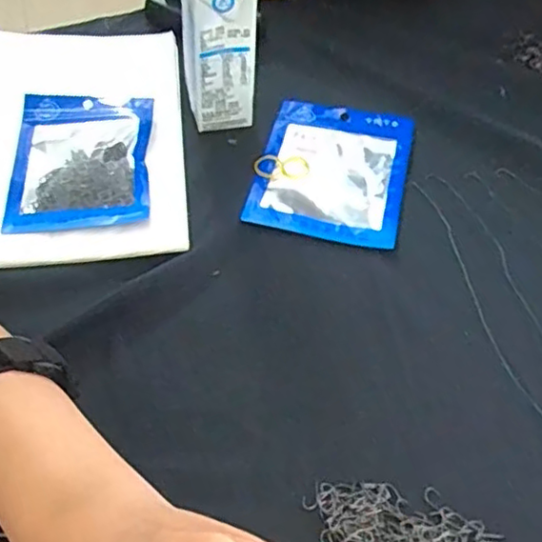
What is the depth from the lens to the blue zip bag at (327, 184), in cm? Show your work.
Opposite edges: (253, 163), (404, 188)
True span parallel to the image plane ≈ 10.8 cm
Span in the image = sqrt((404 - 253)^2 + (188 - 163)^2) = 153 px
Focal length ≈ 630 px
Distance from the camera = focal length * true span / span in the image = 630 * 10.8 / 153 = 44.5 cm
